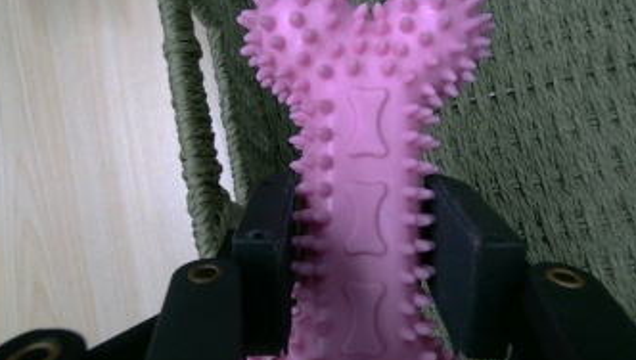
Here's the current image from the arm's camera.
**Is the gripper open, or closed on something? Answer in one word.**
Closed

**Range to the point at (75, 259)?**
260 millimetres

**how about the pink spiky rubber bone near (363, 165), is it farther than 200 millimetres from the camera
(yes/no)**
No

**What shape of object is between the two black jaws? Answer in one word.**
Bone

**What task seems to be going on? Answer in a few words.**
Moving a pink toy bone

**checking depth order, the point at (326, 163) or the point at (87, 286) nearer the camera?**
The point at (326, 163)

